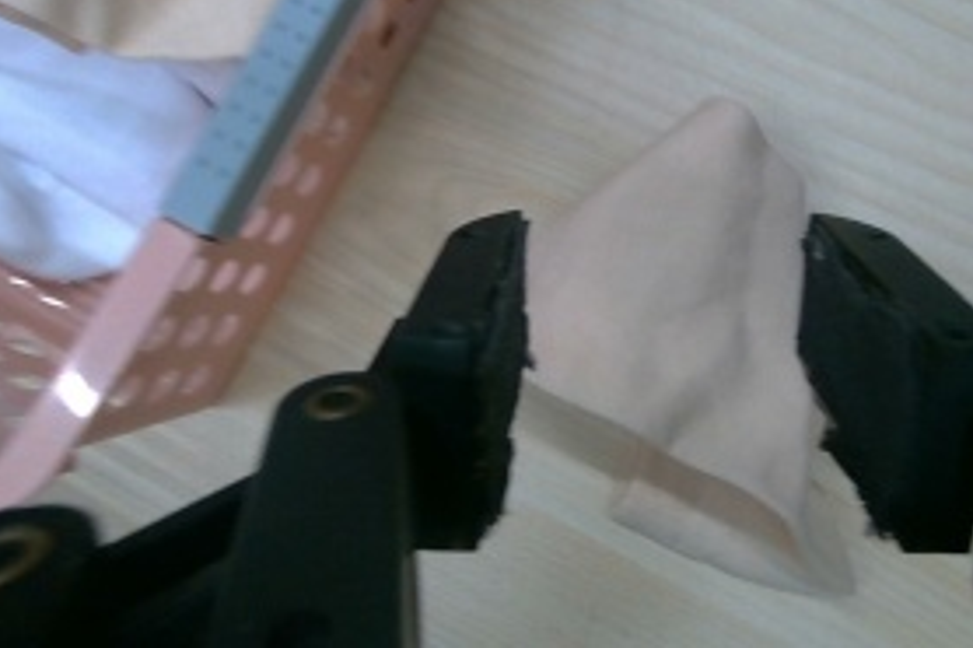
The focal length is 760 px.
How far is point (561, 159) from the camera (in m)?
0.23
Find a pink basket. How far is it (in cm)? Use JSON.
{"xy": [12, 369], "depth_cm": 18.6}
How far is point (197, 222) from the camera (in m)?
0.14
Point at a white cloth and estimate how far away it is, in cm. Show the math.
Location: (666, 264)
Opposite edges: (652, 148), (700, 559)
Span in pixels = sqrt((700 - 652)^2 + (559 - 148)^2) = 414 px
True span ≈ 11.4 cm
Depth = focal length * true span / span in pixels = 760 * 11.4 / 414 = 20.9 cm
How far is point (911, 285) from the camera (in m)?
0.08
